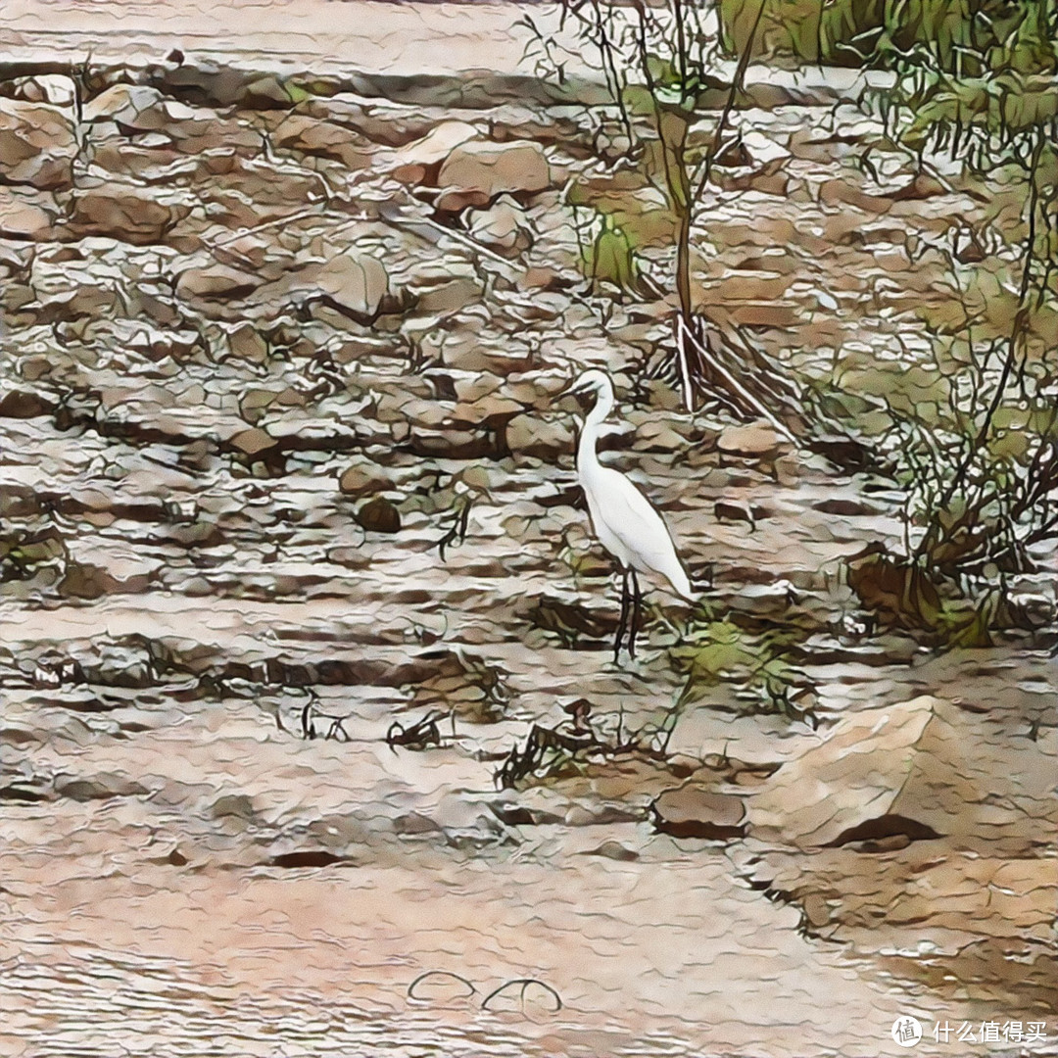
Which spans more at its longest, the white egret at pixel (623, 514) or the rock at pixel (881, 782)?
the white egret
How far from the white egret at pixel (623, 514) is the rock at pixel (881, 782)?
~71 cm
